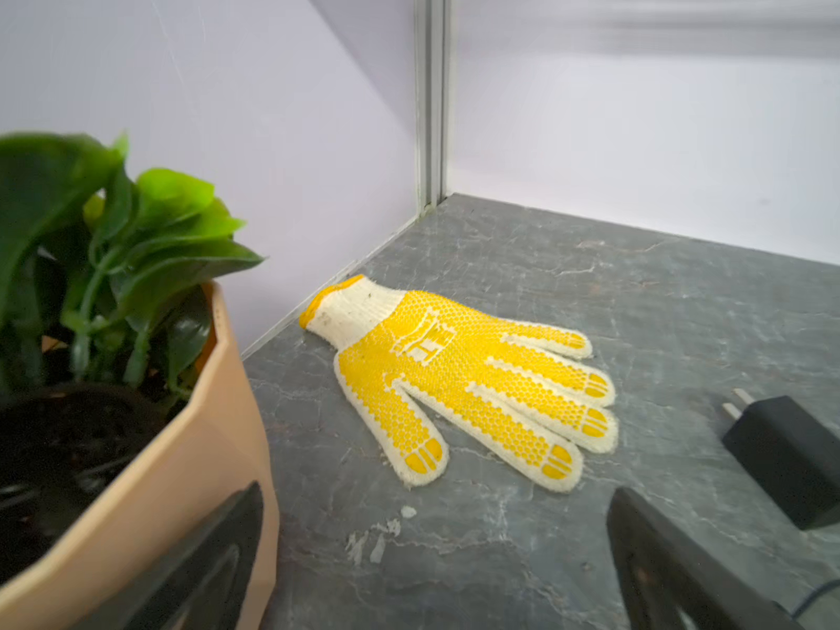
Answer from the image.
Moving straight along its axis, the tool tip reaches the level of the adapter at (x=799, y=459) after 2 inches.
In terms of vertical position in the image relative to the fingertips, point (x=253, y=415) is further up.
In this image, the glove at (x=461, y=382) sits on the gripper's right.
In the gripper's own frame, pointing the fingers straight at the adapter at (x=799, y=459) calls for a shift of 7 inches right and 2 inches down.
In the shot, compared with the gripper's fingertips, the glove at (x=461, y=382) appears higher.
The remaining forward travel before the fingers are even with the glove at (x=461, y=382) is 5 inches.
